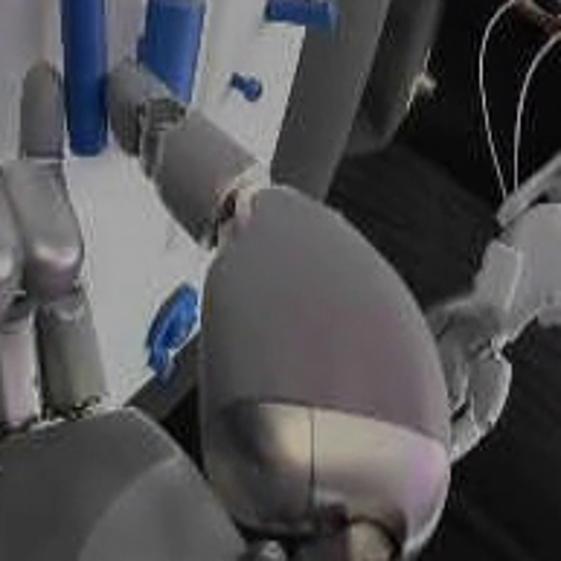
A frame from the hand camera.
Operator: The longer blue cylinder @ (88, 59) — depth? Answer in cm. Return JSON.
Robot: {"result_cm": 10.3}
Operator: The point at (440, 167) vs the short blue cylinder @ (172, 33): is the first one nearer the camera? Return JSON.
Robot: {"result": false}
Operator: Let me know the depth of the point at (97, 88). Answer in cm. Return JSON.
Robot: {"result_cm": 11.0}
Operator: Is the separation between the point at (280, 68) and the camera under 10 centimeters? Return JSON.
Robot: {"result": false}
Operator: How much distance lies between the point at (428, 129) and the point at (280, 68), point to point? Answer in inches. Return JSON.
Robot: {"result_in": 122.5}
